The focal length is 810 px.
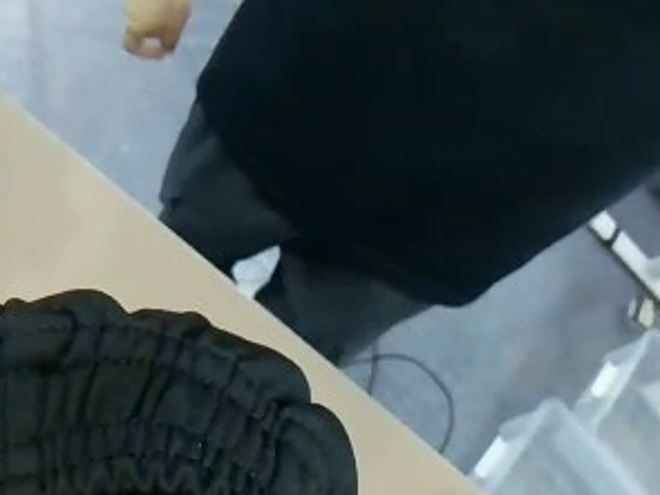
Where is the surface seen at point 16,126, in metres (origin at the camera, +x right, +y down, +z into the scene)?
(-0.244, -0.101, 0.608)

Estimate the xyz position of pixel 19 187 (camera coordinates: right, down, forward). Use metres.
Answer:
(-0.235, -0.051, 0.592)

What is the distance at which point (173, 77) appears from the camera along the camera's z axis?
5.598 feet

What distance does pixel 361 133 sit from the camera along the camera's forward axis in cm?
60.7

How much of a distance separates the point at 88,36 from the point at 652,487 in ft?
5.551

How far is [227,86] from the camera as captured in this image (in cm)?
71.3

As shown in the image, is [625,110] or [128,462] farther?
[625,110]

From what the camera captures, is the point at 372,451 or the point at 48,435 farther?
the point at 372,451

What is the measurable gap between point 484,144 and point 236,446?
44.5 centimetres

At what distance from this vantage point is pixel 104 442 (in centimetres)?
12.2

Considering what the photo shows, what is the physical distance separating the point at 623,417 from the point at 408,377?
602mm

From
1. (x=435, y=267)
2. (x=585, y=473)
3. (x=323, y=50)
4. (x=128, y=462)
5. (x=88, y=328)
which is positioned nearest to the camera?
(x=128, y=462)

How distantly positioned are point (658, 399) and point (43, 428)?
2048 millimetres

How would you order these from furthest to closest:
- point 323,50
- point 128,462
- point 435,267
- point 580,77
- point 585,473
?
1. point 585,473
2. point 435,267
3. point 323,50
4. point 580,77
5. point 128,462

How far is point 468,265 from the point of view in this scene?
702 millimetres

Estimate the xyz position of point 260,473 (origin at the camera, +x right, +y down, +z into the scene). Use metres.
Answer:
(-0.011, 0.035, 0.124)

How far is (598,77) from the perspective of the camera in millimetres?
449

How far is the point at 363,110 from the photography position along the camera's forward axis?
1.927 feet

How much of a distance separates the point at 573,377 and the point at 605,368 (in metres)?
0.111

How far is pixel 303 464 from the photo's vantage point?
0.425 ft

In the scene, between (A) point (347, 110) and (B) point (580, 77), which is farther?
(A) point (347, 110)

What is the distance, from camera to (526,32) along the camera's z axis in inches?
17.66

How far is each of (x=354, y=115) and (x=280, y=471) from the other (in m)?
0.487
